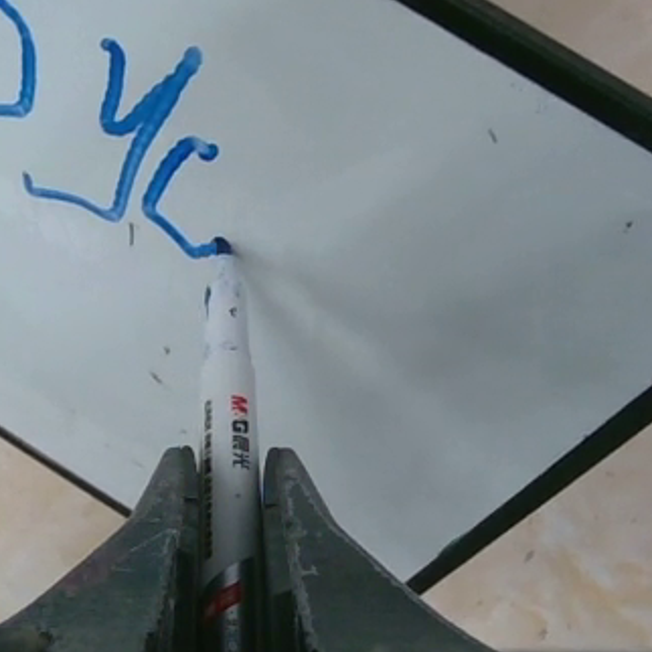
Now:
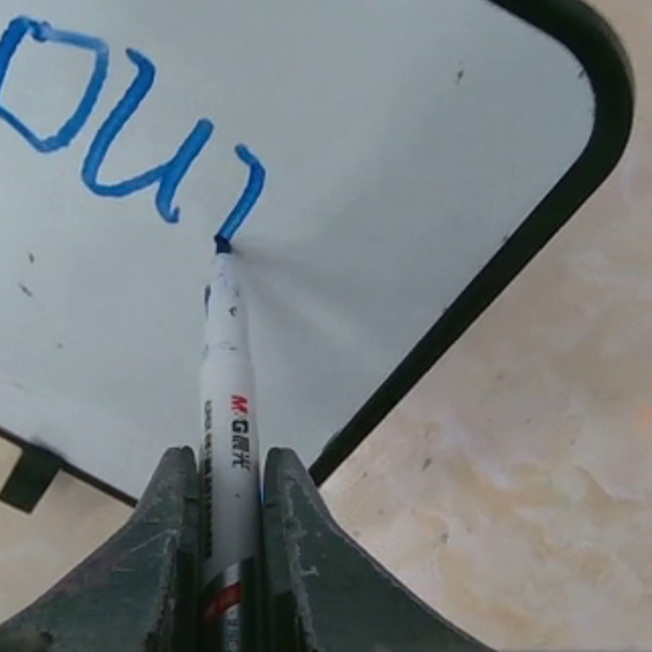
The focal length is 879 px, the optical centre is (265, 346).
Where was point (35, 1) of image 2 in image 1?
[204, 124]
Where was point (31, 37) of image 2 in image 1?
[197, 156]
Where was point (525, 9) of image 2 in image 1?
out of view
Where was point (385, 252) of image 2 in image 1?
[531, 377]
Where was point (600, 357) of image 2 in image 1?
out of view
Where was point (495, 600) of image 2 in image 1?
out of view
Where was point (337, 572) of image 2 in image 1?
on the gripper
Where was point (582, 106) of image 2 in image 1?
out of view
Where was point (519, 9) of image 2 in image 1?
out of view
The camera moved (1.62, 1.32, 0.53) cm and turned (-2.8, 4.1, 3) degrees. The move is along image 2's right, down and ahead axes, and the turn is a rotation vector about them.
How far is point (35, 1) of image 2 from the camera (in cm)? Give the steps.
In image 1: (204, 124)
Lens distortion: small
Without the rotation = (204, 124) rotated by (2.8, -4.1, -3) degrees = (126, 81)
Disparity in x = 126 − 35 = 91 px
Pixels from centre = 126 − 265 = -139 px
Depth = (focal length × move right − pixels from centre × move ahead) / disparity = (879 × 1.62 − (-139) × 0.53) / 91 = (1423.98 − (-73.67)) / 91 = 1497.65 / 91 = 16.5 cm
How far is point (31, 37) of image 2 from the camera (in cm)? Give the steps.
In image 1: (197, 156)
Lens distortion: small
Without the rotation = (197, 156) rotated by (2.8, -4.1, -3) degrees = (121, 114)
Disparity in x = 121 − 31 = 90 px
Pixels from centre = 121 − 265 = -144 px
Depth = (focal length × move right − pixels from centre × move ahead) / disparity = (879 × 1.62 − (-144) × 0.53) / 90 = (1423.98 − (-76.32)) / 90 = 1500.3 / 90 = 16.7 cm
